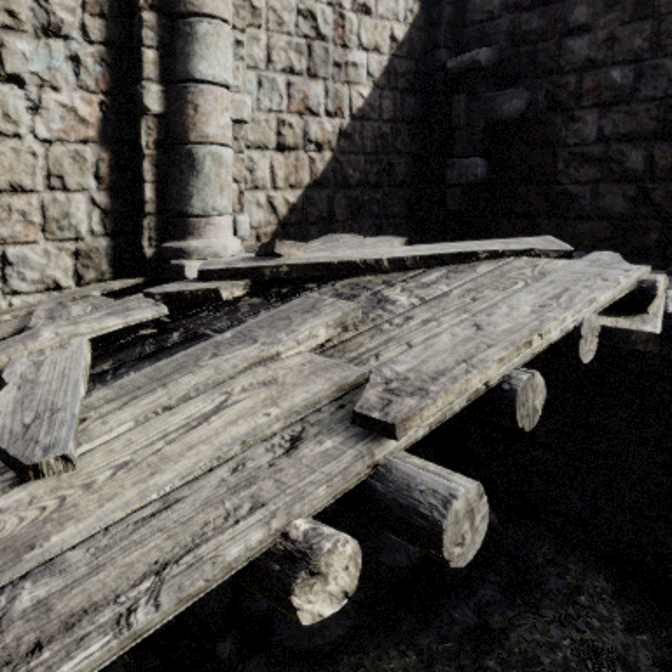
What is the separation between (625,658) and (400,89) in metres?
7.79

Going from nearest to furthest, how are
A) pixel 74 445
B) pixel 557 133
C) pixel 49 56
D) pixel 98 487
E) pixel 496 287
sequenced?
pixel 98 487
pixel 74 445
pixel 496 287
pixel 49 56
pixel 557 133

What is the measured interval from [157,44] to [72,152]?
1393 mm

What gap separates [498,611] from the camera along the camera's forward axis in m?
7.38

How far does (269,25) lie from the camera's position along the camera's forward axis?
21.3ft

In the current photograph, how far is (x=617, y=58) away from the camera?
7.12 meters

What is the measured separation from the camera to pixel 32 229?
4.98m

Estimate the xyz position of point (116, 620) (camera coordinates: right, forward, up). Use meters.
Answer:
(-0.62, 1.57, -0.79)

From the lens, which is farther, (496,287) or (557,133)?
(557,133)

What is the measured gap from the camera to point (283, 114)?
688 centimetres

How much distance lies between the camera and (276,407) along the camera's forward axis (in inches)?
101

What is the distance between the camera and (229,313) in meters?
4.20

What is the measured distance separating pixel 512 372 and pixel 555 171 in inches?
234

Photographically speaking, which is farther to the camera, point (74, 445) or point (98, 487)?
point (74, 445)

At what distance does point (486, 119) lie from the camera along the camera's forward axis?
8093 mm

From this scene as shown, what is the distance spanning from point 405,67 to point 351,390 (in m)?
7.12

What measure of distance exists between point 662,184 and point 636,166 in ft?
1.22

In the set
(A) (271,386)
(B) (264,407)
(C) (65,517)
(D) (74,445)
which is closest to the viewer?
(C) (65,517)

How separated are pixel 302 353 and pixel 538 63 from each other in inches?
265

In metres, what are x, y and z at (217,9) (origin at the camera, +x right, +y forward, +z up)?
(-1.20, 5.30, 3.30)

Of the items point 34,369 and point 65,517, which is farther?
point 34,369

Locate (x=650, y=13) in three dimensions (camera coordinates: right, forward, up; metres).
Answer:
(3.71, 6.81, 3.88)

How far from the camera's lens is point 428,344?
3.11m
